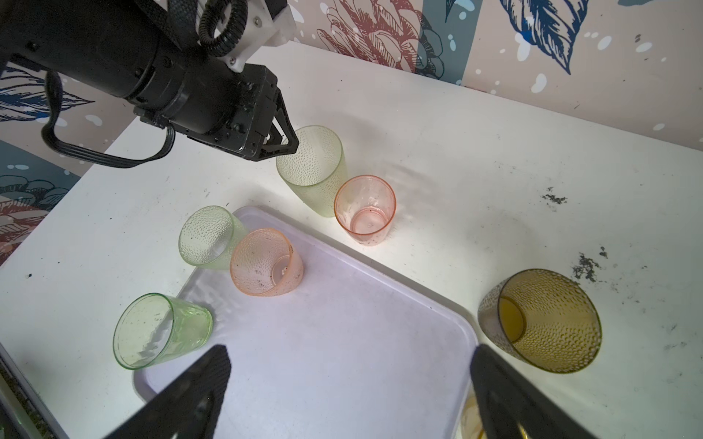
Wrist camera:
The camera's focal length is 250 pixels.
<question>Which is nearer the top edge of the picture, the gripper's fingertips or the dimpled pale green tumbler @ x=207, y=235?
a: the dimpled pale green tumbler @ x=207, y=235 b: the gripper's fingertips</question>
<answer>a</answer>
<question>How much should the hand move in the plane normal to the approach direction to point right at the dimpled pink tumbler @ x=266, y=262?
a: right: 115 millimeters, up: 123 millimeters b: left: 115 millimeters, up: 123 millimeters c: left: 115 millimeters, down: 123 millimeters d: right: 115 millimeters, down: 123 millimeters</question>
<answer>c</answer>
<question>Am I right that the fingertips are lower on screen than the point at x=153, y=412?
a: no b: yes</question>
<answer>a</answer>
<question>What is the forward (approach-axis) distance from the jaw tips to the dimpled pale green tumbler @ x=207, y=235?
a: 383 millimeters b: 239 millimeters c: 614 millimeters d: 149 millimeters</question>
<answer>b</answer>
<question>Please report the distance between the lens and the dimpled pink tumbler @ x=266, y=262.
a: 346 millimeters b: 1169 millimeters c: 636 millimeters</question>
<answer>a</answer>
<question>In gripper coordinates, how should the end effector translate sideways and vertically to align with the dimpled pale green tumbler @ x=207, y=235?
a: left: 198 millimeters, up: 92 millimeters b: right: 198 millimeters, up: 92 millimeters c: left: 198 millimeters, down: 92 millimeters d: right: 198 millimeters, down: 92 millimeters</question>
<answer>c</answer>
